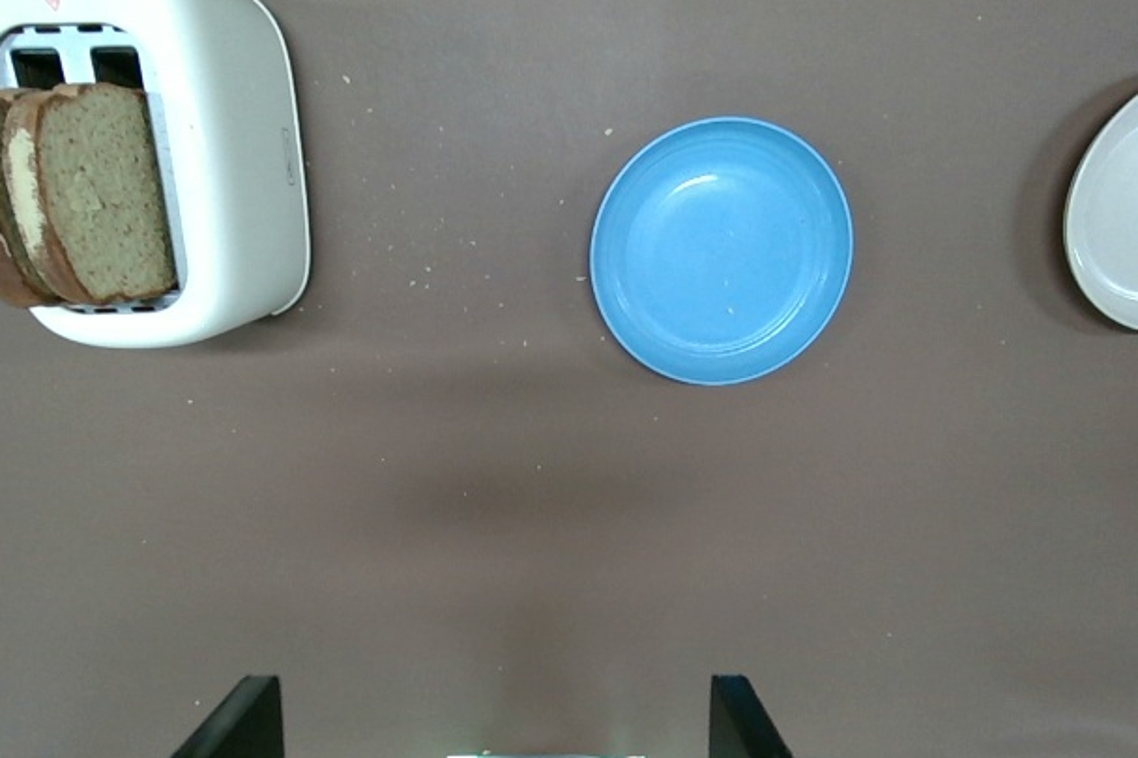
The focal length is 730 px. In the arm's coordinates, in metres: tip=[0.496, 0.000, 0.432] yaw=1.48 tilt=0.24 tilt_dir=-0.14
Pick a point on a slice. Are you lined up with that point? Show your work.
Slice: at (79, 154)
Where the gripper would land: (537, 316)
Error right in the image ~ -0.217 m
Error up in the image ~ 0.123 m
Image right, in the arm's axes = (cos(yaw), sin(yaw)) = (cos(1.48), sin(1.48)) = (0.091, 0.996)
Image up, in the arm's axes = (-sin(yaw), cos(yaw)) = (-0.996, 0.091)
Move = error right * image right + error up * image up = -0.217 * (0.091, 0.996) + 0.123 * (-0.996, 0.091) = (-0.142, -0.205) m
Target = tip + move = (0.496, 0.000) + (-0.142, -0.205) = (0.354, -0.205) m
Length of the move = sqrt((-0.142)**2 + (-0.205)**2) = 0.249 m
Lined up (within 0.02 m)? 0.249 >= 0.02, so no
